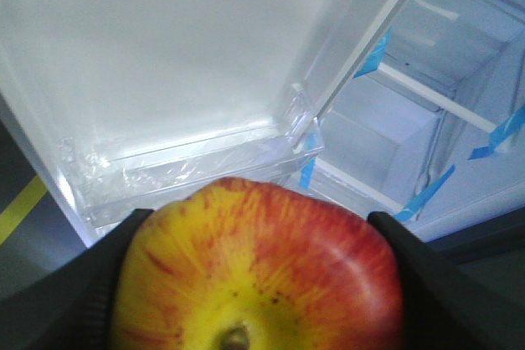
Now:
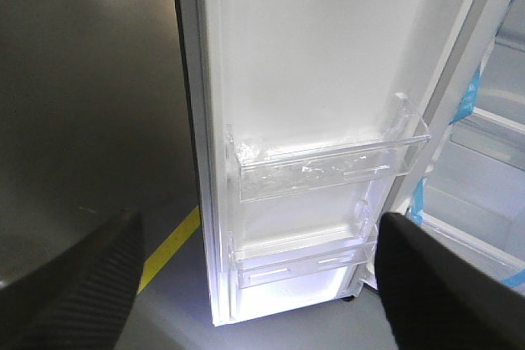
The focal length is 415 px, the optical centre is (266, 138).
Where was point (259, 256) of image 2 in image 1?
hidden
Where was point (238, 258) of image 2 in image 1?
hidden
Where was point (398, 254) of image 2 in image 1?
on the gripper
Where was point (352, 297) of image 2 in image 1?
hidden
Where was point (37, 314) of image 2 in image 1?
on the gripper
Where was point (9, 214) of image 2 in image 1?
out of view
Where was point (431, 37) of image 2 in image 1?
[335, 37]
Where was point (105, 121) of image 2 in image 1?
out of view
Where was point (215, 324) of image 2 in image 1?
hidden
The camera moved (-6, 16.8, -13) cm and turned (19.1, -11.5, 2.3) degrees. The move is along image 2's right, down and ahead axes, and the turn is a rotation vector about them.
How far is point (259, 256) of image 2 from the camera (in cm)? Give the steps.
Same point in image 1: hidden, so can't triangulate
Estimated depth ~ 75.7 cm
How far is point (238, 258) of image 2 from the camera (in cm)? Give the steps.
Same point in image 1: hidden, so can't triangulate
Estimated depth ~ 76.8 cm
